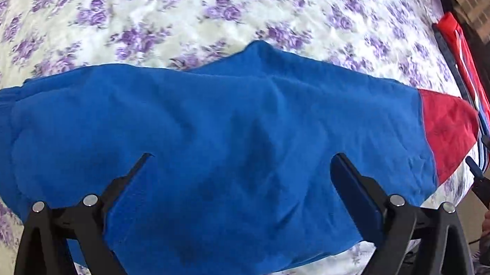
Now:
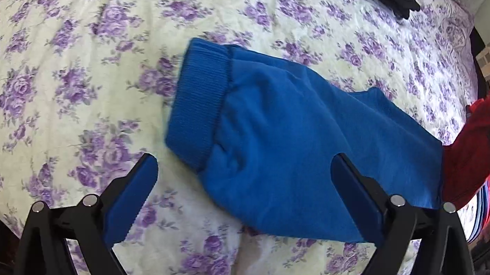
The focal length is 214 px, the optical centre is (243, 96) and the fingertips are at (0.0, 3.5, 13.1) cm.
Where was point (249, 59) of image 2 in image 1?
[32, 93]
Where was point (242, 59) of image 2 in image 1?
[24, 97]
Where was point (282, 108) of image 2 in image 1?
[64, 136]
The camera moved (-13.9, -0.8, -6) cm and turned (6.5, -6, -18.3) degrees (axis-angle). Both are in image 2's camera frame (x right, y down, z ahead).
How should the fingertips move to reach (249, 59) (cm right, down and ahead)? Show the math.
Match in image 1: (32, 93)
Lens distortion: too large to triangulate
Estimated depth: about 17.3 cm
Right of the camera = (x - centre x) * depth / focal length = (249 - 243) * 17.3 / 214 = 0.5 cm
Down from the camera = (y - centre y) * depth / focal length = (59 - 96) * 17.3 / 214 = -3.0 cm
Offset = (right, down, depth) - fingertips = (0.5, -3.0, 17.3) - (0.0, 3.5, 13.1) = (0.5, -6.5, 4.2) cm
Between the fingers? no
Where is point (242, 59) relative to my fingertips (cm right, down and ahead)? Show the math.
Match in image 1: (24, 97)
Lens distortion: too large to triangulate
Estimated depth: about 16.9 cm
Right of the camera = (x - centre x) * depth / focal length = (242 - 243) * 16.9 / 214 = -0.1 cm
Down from the camera = (y - centre y) * depth / focal length = (59 - 96) * 16.9 / 214 = -2.9 cm
Offset = (right, down, depth) - fingertips = (-0.1, -2.9, 16.9) - (0.0, 3.5, 13.1) = (-0.1, -6.4, 3.8) cm
Between the fingers? no
